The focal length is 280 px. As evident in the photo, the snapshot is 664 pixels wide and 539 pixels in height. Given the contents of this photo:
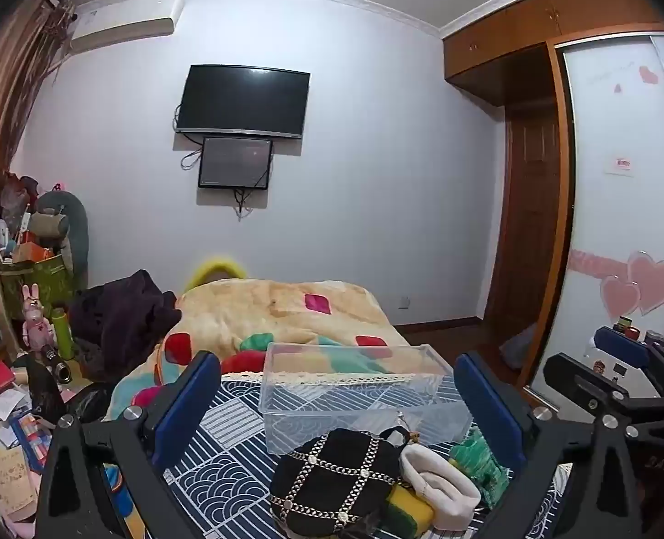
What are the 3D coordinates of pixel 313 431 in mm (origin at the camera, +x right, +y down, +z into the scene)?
(-21, 168, 258)

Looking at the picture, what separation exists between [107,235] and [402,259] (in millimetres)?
1964

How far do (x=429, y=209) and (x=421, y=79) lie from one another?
101.7 centimetres

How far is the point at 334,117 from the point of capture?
156.2cm

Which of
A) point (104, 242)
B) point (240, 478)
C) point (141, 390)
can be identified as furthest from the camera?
point (104, 242)

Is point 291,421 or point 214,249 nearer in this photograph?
point 291,421

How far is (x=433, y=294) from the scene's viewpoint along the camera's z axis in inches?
83.43

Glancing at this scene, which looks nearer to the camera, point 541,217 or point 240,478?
point 240,478

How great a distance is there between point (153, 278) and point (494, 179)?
2701 mm

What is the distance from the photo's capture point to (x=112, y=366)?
0.567 meters

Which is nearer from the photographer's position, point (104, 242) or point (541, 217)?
point (104, 242)

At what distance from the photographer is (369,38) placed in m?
1.474

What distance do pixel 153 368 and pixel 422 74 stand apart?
2.313 meters

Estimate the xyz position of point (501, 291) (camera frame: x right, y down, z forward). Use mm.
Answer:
(1428, 184, 2058)

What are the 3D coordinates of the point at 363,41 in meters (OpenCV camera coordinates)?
(0.208, -1.589, 1.472)

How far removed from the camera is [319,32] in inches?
54.10

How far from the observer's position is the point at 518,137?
179.4 centimetres

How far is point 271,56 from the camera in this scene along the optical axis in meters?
1.340

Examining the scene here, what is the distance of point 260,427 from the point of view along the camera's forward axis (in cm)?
30.5

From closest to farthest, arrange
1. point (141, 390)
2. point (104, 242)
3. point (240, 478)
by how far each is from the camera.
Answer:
point (240, 478)
point (141, 390)
point (104, 242)

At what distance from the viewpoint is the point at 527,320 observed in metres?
1.757

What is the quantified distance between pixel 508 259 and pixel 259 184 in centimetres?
196.5

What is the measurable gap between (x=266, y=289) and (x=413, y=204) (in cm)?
135.1
